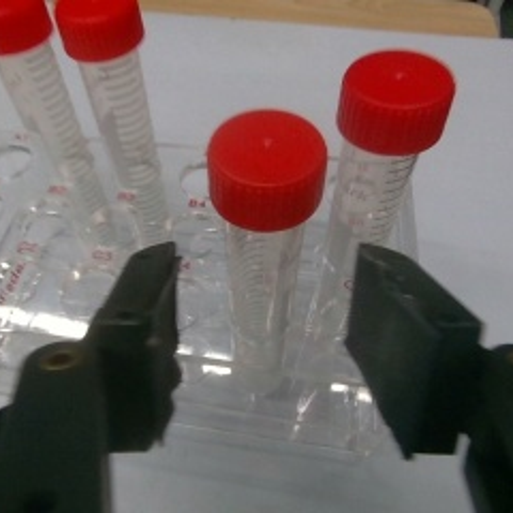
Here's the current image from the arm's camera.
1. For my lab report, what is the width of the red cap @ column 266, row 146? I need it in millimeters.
about 20 millimeters
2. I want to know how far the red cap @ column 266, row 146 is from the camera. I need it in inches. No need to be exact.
about 3 inches
